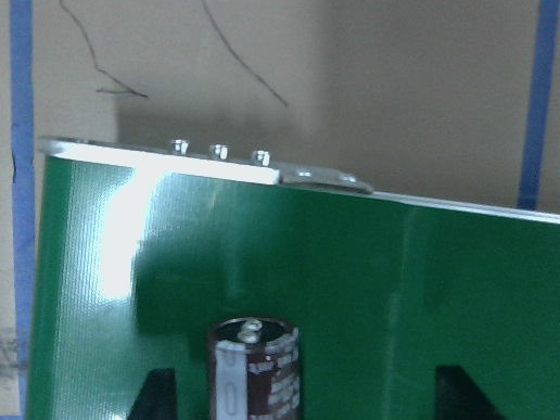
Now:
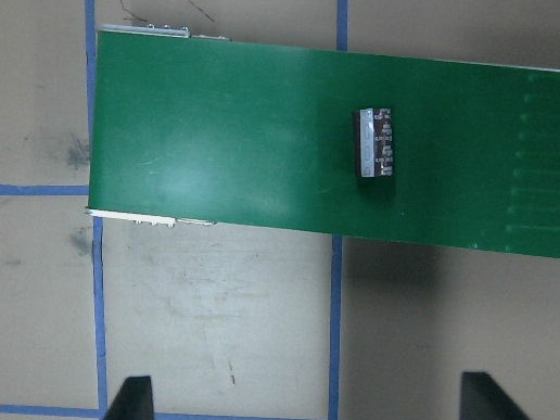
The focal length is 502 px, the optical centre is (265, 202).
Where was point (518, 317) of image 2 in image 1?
out of view
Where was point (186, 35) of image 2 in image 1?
[270, 178]
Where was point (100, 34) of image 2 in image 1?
[51, 164]
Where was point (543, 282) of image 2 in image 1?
out of view
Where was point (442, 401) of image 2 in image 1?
out of view
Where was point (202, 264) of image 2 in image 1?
out of view
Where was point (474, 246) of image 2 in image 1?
out of view
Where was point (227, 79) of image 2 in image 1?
[359, 280]
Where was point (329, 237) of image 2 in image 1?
out of view
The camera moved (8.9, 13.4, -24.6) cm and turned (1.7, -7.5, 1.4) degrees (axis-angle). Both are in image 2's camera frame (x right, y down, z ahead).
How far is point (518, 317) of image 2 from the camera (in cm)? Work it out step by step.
In image 1: out of view, so can't triangulate
Estimated depth ≈ 48.7 cm
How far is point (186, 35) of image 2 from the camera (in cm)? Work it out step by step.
In image 1: (270, 178)
Lens distortion: small
Corrected for the turn = (270, 178) rotated by (-1.7, 7.5, -1.4) degrees = (336, 192)
Disparity in y = 192 − 35 = 157 px
Pixels from centre = 192 − 202 = -10 px
Depth = (focal length × move down − pixels from centre × move ahead) / disparity = (502 × 13.4 − (-10) × (-24.6)) / 157 = (6726.8 − 246) / 157 = 6480.8 / 157 = 41.3 cm
